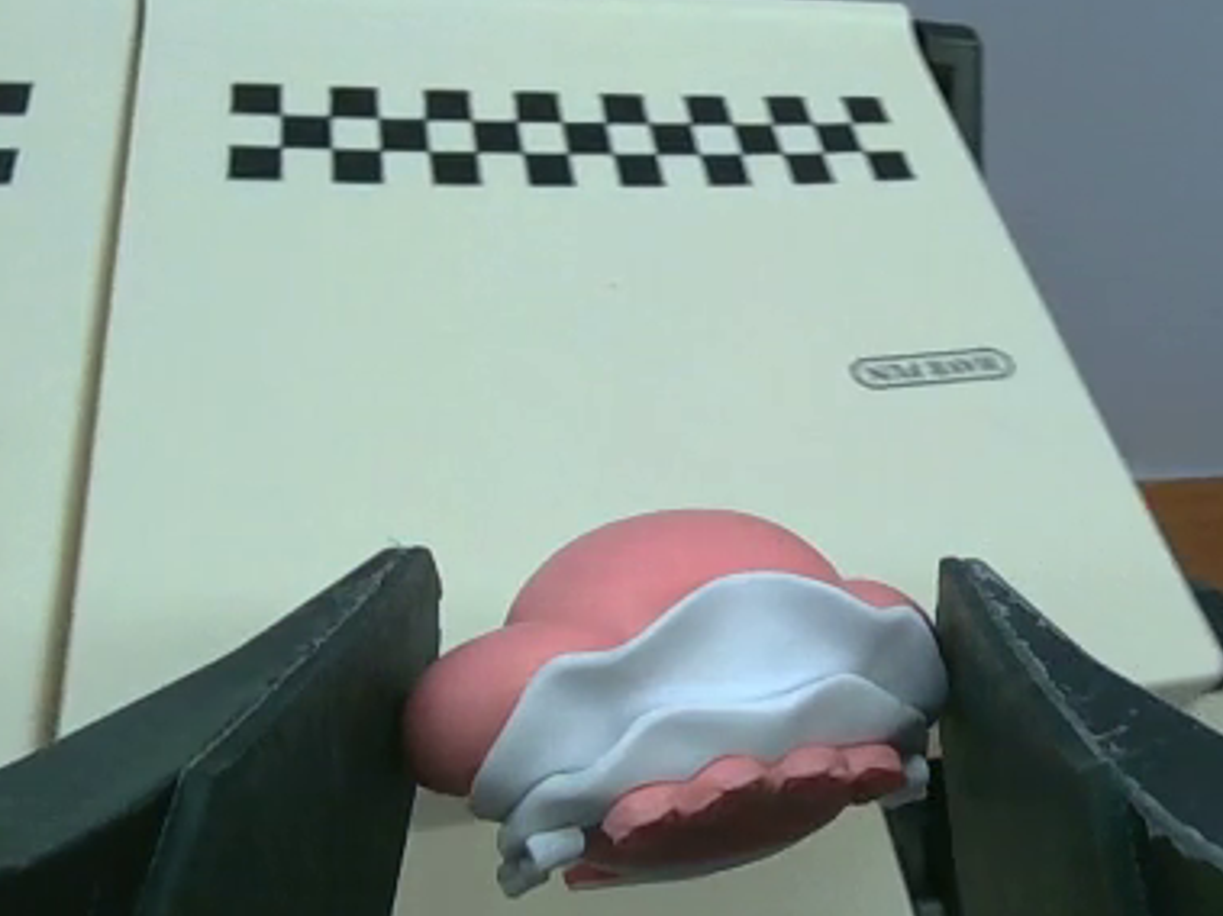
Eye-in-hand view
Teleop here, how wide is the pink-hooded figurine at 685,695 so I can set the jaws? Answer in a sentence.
That'd be about 50 mm.
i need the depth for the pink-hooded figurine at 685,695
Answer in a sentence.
The pink-hooded figurine at 685,695 sits about 119 mm away.
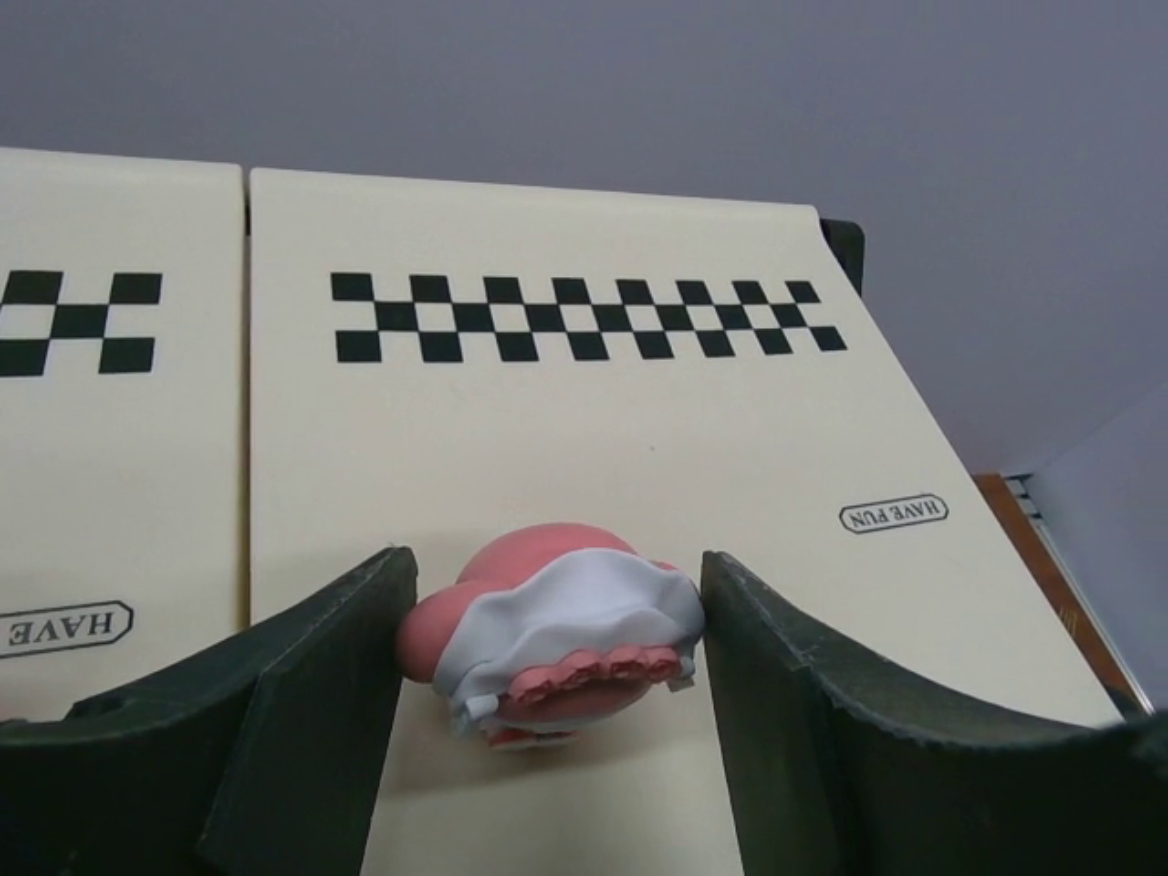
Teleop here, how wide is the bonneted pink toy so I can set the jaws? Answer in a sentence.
That'd be about 46 mm.
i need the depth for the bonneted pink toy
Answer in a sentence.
The bonneted pink toy sits about 111 mm away.
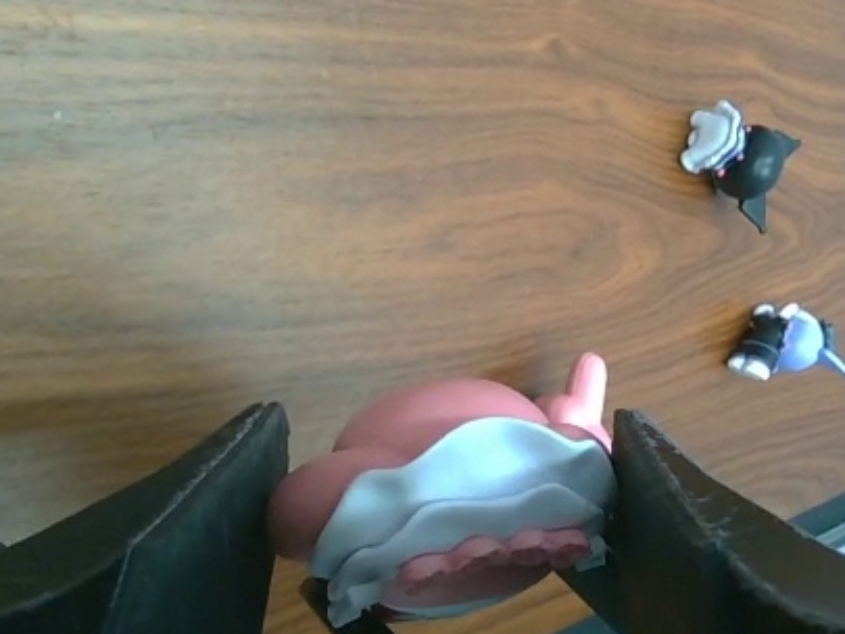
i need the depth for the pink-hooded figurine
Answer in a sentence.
The pink-hooded figurine sits about 119 mm away.
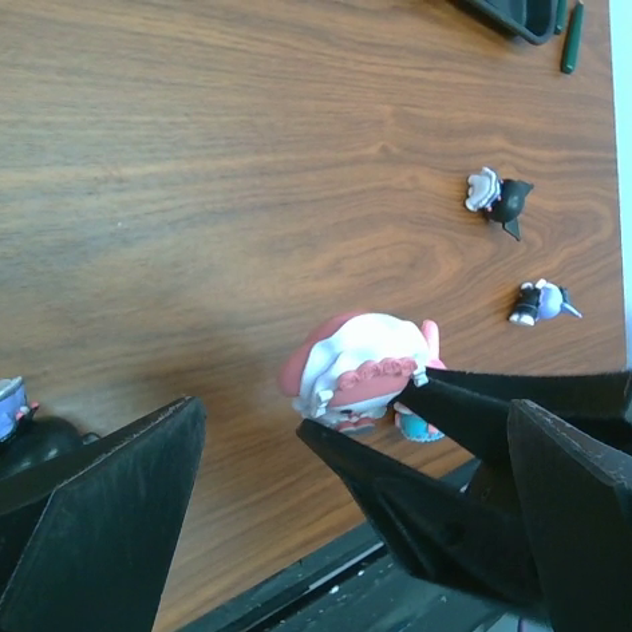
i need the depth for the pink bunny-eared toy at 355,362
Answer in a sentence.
The pink bunny-eared toy at 355,362 sits about 179 mm away.
